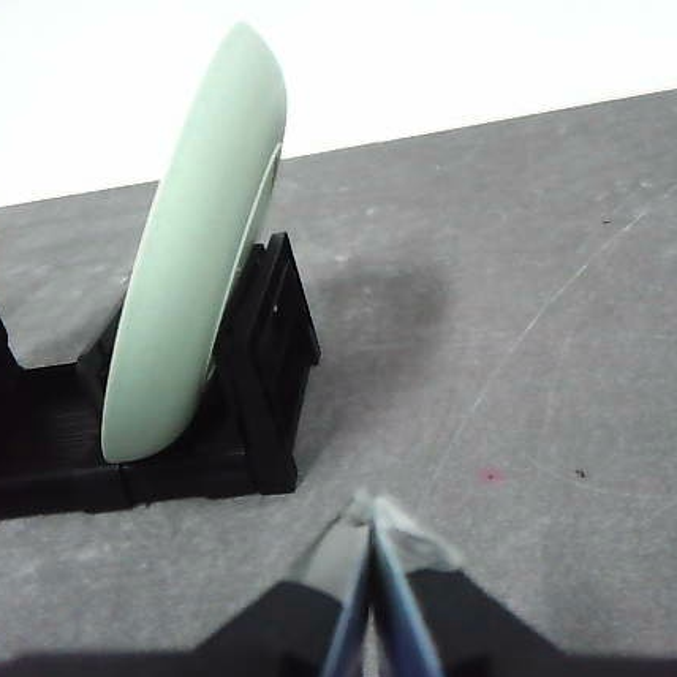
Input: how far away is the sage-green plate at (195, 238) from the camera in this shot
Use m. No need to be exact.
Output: 0.24 m.
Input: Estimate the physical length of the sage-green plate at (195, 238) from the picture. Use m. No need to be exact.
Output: around 0.18 m
